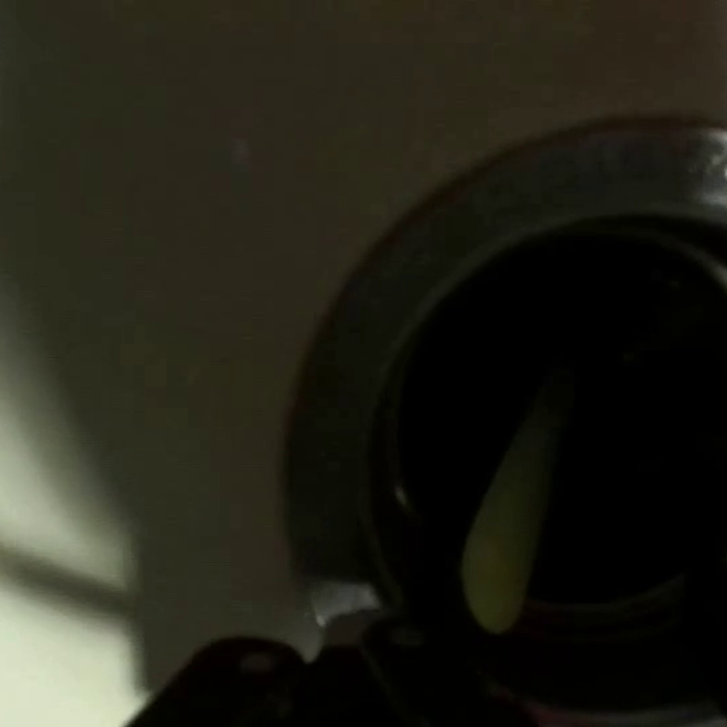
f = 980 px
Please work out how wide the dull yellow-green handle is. 1 cm
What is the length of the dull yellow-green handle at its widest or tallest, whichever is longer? 4 cm
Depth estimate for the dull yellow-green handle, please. 17 cm
